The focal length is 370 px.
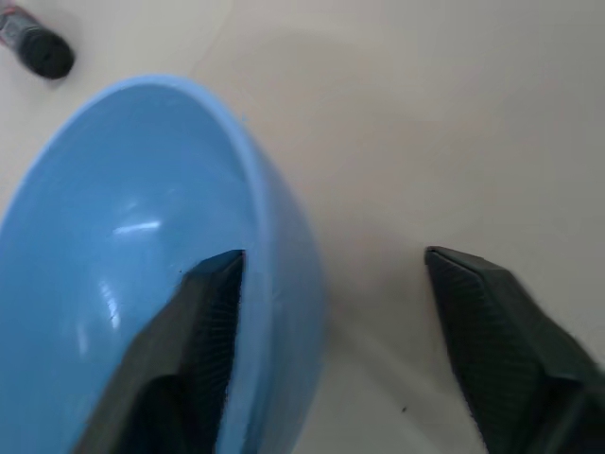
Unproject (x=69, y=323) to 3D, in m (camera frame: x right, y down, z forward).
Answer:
(-0.098, 0.040, 0.156)

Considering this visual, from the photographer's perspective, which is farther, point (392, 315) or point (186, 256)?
point (186, 256)

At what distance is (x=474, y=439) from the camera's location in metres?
0.08

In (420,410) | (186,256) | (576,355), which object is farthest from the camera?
(186,256)

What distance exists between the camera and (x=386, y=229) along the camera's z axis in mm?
104

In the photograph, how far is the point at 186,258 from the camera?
0.496 ft

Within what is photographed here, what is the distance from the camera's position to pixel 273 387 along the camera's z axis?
76 mm

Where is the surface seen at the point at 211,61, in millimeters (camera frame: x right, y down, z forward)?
(-46, -84, 187)

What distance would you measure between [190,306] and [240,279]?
0.01 meters

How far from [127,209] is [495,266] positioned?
0.14 metres

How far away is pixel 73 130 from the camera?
13.5 centimetres

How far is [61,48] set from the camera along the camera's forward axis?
10.67 inches

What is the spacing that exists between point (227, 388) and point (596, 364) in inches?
2.55

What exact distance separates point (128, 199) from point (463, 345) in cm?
13.5

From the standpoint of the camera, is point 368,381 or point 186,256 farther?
point 186,256

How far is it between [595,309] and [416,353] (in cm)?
3.9

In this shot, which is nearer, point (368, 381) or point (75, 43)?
point (368, 381)

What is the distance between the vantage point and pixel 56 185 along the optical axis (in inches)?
5.83

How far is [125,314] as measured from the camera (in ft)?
0.52

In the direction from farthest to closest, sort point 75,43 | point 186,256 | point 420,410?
1. point 75,43
2. point 186,256
3. point 420,410

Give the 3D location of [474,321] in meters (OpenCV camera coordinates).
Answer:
(0.035, 0.019, 0.075)

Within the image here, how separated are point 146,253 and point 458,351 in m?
0.13

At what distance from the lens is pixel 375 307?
10.0 centimetres
